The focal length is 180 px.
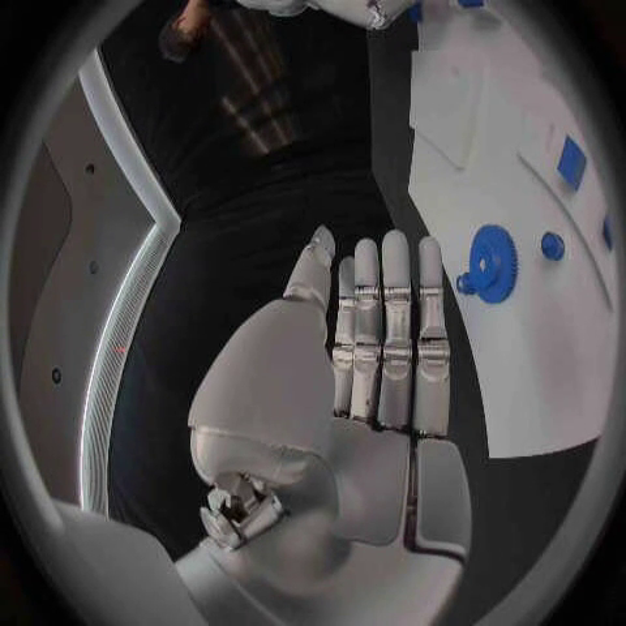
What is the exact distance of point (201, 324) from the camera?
0.823 meters

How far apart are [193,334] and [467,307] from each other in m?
1.064

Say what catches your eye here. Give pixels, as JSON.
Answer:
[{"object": "blue gear", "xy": [494, 279]}]

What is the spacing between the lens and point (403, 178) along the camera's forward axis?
32.0cm

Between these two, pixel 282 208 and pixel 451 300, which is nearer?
pixel 451 300

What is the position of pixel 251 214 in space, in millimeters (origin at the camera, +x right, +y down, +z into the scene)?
(-433, -527, 1063)

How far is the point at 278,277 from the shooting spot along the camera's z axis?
82.4 centimetres

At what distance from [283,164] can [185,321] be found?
3.347 ft

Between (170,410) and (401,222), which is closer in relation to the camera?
(401,222)

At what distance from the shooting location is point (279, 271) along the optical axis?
83.4cm

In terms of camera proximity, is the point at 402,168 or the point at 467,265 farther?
the point at 402,168

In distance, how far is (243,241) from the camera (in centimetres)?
97.7

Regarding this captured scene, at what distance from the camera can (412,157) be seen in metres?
0.250

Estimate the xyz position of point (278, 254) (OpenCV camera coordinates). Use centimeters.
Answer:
(-19.3, -23.9, 87.6)

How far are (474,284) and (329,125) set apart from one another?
1122 millimetres

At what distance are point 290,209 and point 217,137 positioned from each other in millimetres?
658

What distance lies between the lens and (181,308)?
900 mm

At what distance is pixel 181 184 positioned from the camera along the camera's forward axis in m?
1.026
